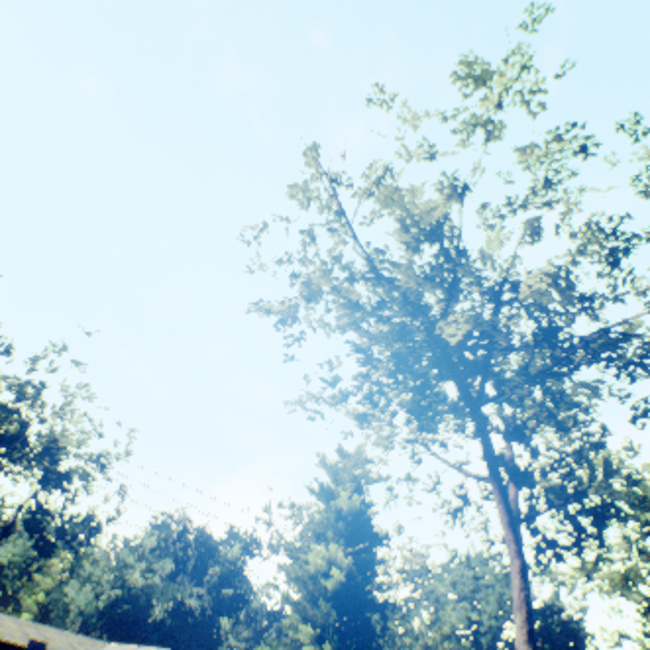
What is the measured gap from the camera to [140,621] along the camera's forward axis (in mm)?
68387

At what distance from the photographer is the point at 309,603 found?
1190 inches

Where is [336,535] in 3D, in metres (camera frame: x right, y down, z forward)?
(0.47, 10.65, 31.46)

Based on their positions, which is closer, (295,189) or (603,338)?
(603,338)

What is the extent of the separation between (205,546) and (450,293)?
212ft

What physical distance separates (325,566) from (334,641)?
135 inches

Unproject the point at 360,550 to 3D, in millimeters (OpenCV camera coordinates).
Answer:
(1680, 11673, 32196)

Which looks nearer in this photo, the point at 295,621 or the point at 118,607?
the point at 295,621

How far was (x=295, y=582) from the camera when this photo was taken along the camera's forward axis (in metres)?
29.9

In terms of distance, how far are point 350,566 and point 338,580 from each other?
3.69ft

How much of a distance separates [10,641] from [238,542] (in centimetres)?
3114

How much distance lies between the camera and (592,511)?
23157mm

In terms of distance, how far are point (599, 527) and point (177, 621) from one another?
57485mm

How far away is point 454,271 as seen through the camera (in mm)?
21626

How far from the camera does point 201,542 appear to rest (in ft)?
251

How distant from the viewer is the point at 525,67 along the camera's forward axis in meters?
18.1

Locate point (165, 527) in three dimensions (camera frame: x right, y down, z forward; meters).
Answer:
(-20.33, 25.80, 76.94)

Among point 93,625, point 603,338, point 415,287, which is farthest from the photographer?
point 93,625

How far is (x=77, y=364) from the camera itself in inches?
1421

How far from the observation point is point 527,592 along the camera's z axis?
65.0 feet

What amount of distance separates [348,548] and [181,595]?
45851mm

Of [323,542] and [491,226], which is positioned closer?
[491,226]

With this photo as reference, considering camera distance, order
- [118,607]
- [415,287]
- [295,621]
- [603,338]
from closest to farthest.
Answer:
[603,338] → [415,287] → [295,621] → [118,607]
